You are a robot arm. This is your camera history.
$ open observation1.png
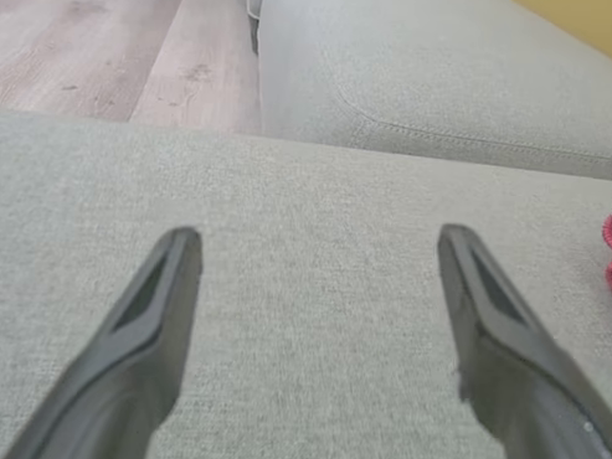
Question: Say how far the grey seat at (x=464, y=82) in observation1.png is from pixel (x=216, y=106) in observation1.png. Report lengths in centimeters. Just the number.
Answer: 80

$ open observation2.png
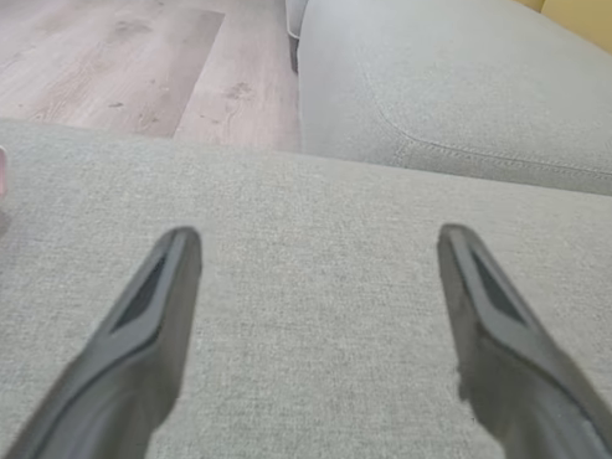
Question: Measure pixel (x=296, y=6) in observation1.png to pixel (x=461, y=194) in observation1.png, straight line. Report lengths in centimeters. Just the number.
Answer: 75

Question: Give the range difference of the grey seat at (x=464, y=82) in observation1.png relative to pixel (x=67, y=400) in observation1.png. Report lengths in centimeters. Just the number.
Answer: 59

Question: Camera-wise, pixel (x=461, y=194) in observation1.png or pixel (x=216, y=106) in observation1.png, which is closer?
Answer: pixel (x=461, y=194) in observation1.png

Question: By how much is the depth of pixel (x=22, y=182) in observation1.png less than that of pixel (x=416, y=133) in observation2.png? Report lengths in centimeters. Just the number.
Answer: 32

